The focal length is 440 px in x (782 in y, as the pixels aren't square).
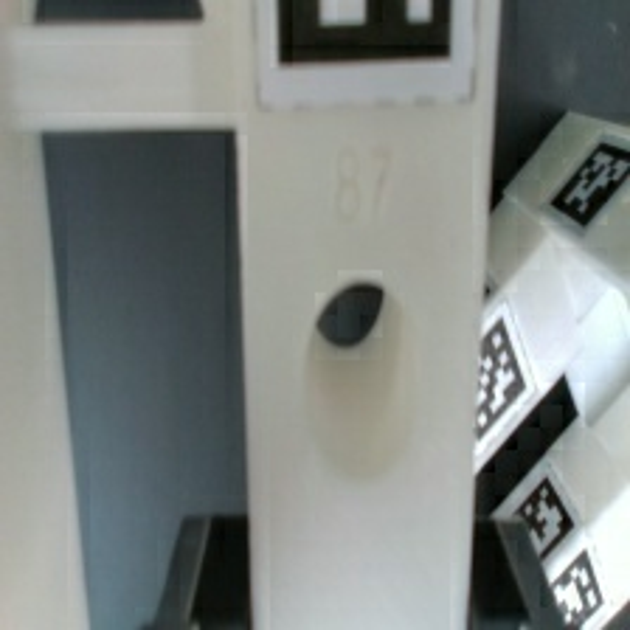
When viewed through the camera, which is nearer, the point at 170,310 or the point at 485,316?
the point at 485,316

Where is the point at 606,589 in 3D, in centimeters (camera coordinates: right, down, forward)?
(11.4, 6.3, 17.7)

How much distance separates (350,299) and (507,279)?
6.0 centimetres

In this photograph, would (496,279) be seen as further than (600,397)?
No

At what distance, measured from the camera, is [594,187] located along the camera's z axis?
0.468 ft

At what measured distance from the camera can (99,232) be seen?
0.561 ft

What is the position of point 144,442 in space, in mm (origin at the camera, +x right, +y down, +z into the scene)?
(-73, 31, 187)

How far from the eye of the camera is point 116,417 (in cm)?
18.4

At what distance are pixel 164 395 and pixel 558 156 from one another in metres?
0.162

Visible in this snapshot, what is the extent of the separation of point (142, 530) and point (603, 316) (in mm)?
201

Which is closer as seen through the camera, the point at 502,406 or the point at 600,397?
the point at 502,406

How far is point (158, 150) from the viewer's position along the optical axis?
0.549 ft

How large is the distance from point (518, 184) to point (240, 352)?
0.117m

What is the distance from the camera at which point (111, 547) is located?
19.5cm

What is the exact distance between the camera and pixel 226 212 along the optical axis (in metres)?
0.172

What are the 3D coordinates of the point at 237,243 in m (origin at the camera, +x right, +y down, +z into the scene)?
(-0.032, -0.015, 0.175)

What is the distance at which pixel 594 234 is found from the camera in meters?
0.132

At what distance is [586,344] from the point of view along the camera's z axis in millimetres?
185

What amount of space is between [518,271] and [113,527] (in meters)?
0.173

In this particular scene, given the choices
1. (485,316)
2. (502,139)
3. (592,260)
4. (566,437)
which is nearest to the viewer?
(592,260)

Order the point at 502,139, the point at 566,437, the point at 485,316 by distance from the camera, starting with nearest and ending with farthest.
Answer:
1. the point at 485,316
2. the point at 502,139
3. the point at 566,437

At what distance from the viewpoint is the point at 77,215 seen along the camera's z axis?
0.169 m

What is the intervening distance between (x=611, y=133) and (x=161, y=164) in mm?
159
